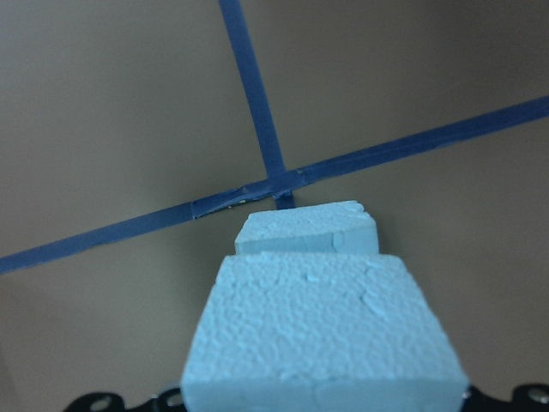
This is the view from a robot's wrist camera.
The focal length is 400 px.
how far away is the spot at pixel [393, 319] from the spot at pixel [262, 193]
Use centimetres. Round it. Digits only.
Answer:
11
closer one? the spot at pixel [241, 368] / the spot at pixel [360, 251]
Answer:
spot at pixel [241, 368]
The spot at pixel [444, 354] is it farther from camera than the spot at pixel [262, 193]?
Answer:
no
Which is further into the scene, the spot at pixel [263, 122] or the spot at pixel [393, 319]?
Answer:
spot at pixel [263, 122]
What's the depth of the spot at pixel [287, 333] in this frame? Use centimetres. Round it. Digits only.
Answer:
10
